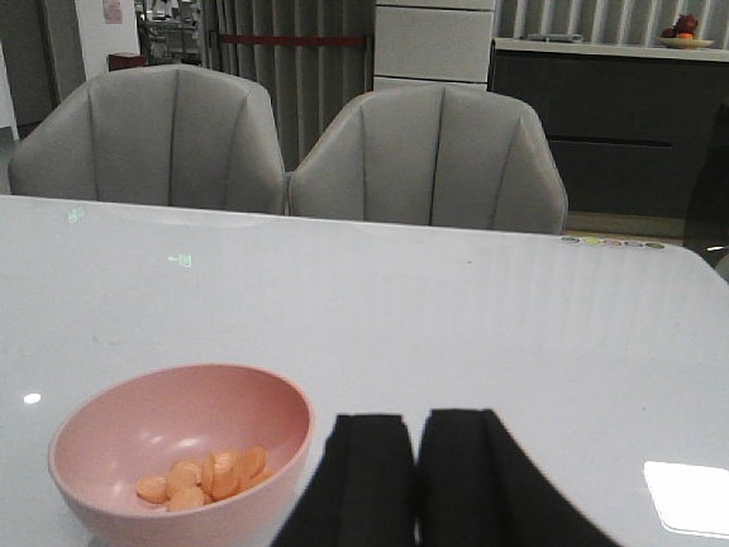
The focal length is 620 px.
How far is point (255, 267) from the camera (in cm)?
73.8
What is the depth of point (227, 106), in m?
1.14
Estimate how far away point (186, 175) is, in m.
1.17
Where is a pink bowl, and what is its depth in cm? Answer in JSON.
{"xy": [158, 418], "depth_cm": 39.0}
